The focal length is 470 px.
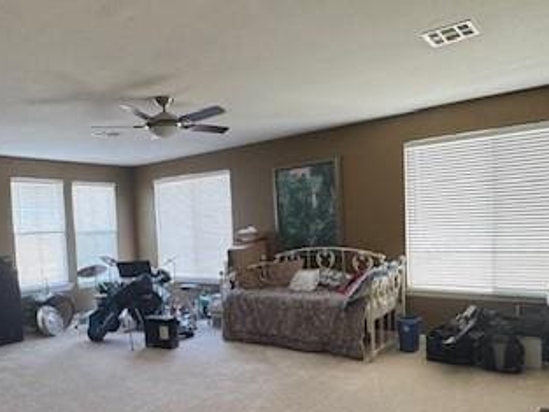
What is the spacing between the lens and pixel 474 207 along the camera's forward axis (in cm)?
517

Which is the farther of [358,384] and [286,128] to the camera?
[286,128]

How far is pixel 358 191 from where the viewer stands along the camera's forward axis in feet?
19.2

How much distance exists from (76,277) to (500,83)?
617 cm

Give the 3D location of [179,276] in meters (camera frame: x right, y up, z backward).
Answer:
(-1.62, -1.20, -7.74)

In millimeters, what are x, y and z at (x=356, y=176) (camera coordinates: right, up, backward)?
(935, 319, -5871)

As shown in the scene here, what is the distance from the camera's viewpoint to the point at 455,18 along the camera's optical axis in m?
2.91

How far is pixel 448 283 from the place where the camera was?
5.32m

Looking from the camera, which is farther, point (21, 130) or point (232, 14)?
point (21, 130)

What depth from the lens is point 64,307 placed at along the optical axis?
6.57 meters

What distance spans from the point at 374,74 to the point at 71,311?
5388mm

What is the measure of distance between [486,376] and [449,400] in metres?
0.76

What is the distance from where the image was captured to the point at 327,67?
11.9ft

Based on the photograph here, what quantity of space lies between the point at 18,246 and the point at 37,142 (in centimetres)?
185

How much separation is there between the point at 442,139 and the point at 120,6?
3861 millimetres

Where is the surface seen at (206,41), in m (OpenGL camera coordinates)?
(-0.43, 0.97, -2.92)

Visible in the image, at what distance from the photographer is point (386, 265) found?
204 inches

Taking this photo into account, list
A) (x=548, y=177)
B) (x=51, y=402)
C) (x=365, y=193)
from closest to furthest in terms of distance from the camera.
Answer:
1. (x=51, y=402)
2. (x=548, y=177)
3. (x=365, y=193)

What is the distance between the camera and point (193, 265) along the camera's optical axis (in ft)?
24.9

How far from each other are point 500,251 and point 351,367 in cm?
192

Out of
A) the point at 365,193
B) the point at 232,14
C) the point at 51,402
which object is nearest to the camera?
the point at 232,14

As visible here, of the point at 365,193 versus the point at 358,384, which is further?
the point at 365,193

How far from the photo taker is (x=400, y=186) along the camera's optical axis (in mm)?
5584
